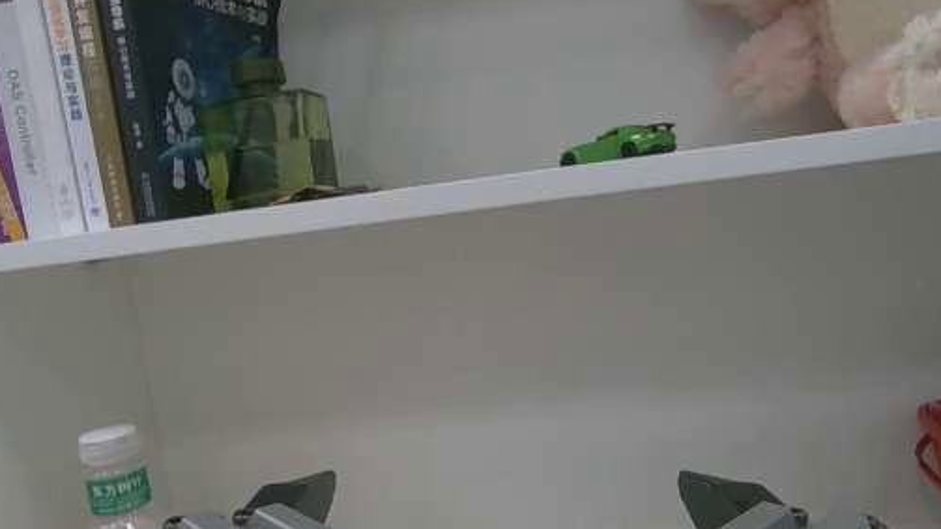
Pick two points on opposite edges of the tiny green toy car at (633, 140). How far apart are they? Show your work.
Real span ≈ 7.1 cm
Edge pixels: (569, 150), (674, 135)
Span in the image = √((674 - 569)² + (150 - 135)²) = 106 px
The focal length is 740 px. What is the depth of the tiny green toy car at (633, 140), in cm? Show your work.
Depth = focal length × real span / span in the image = 740 × 7.1 / 106 = 49.6 cm
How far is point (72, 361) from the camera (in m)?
0.636
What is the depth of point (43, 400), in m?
0.599
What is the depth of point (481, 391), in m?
0.698
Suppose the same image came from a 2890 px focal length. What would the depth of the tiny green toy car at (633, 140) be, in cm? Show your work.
Depth = focal length × real span / span in the image = 2890 × 7.1 / 106 = 193.6 cm
